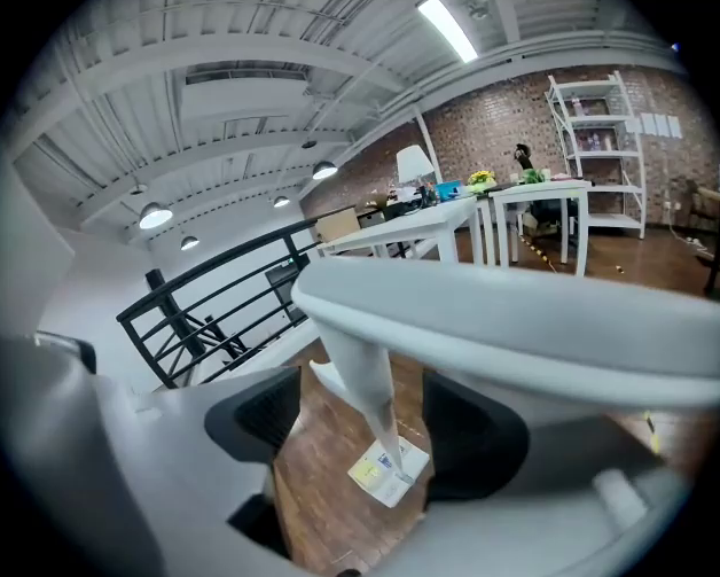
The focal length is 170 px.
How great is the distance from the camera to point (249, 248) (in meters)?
1.152

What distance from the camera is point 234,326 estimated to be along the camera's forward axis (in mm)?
4946

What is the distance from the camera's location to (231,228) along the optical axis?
185.09 inches

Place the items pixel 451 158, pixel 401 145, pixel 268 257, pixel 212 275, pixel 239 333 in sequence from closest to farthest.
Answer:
pixel 239 333, pixel 451 158, pixel 401 145, pixel 212 275, pixel 268 257

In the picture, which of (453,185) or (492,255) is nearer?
(492,255)

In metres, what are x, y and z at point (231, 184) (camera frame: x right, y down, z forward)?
(-3.334, -2.692, 3.417)

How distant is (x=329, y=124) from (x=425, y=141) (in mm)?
2050

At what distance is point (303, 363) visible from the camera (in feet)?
4.167

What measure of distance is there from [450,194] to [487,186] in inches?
13.57

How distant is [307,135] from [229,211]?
13.222ft

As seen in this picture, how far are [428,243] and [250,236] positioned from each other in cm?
557.3

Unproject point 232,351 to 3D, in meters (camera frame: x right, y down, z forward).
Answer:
(-2.683, 1.345, 3.040)

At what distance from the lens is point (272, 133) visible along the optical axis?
7.614 ft

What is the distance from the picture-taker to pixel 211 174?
8.497 ft

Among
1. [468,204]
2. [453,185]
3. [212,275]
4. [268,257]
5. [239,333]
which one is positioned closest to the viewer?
[468,204]

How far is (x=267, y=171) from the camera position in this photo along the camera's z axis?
3.856 m

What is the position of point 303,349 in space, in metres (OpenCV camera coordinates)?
(-0.498, 0.538, 1.439)

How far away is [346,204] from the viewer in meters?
4.804

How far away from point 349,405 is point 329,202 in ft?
18.718

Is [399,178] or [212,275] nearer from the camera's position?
[399,178]

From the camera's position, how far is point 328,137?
3.053 metres

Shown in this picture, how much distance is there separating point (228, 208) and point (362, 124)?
4801 millimetres

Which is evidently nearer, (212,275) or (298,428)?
(298,428)
